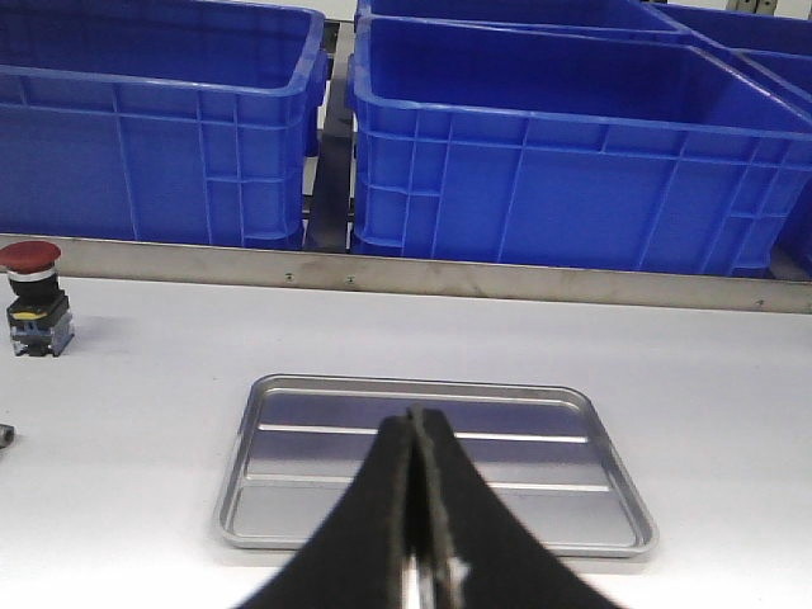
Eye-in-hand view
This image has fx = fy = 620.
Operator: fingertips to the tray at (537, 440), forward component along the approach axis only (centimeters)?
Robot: 25.3
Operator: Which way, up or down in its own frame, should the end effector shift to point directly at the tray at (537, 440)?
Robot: down
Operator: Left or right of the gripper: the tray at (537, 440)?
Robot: right
